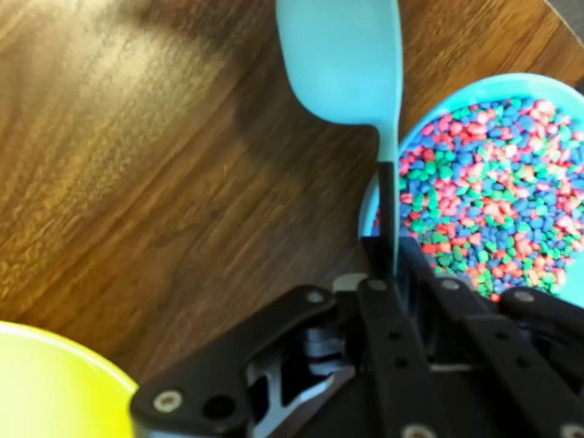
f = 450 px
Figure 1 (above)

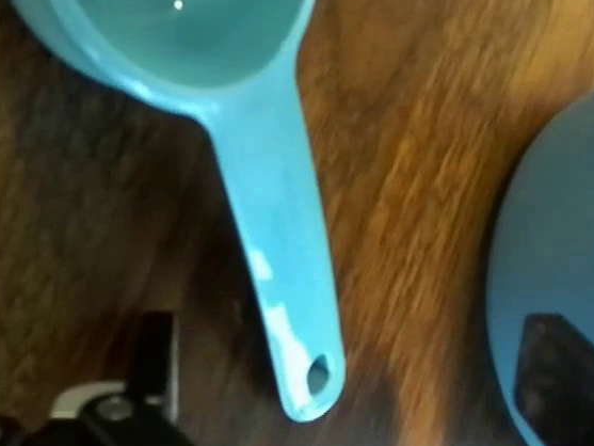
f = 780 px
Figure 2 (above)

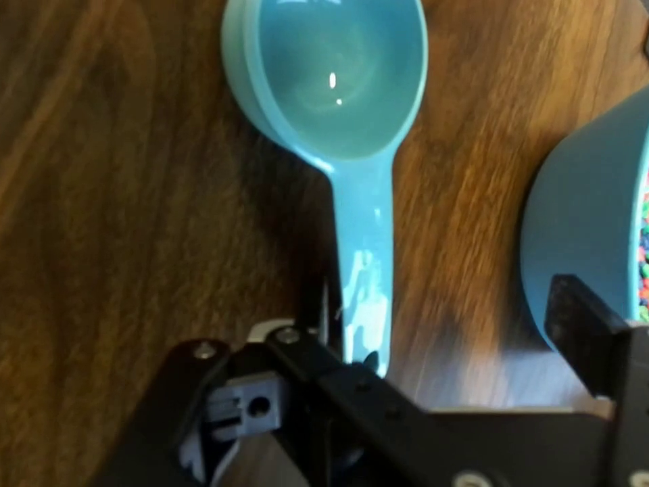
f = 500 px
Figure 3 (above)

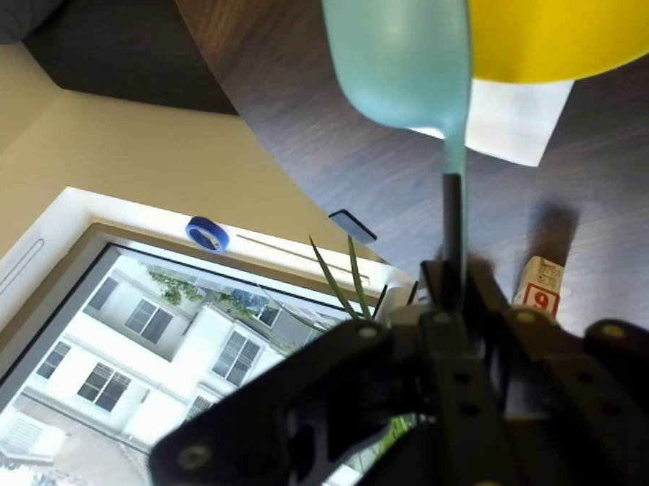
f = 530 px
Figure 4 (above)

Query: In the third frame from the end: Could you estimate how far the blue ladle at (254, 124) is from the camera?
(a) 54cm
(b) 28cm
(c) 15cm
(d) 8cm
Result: c
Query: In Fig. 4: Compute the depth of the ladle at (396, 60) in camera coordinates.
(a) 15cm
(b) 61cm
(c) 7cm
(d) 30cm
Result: a
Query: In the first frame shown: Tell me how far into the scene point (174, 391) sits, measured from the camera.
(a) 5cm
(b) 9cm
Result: b
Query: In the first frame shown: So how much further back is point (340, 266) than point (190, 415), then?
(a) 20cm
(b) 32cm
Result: a
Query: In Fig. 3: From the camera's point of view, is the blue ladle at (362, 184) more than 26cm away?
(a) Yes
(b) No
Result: b
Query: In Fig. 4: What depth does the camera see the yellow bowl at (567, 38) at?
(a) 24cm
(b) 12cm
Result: a
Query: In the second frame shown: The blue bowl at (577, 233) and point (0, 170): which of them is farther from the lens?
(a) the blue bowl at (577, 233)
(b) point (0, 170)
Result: a
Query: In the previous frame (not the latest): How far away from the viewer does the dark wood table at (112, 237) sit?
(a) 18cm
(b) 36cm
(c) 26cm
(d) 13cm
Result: d
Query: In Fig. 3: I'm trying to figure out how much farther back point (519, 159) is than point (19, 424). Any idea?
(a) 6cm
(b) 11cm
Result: b
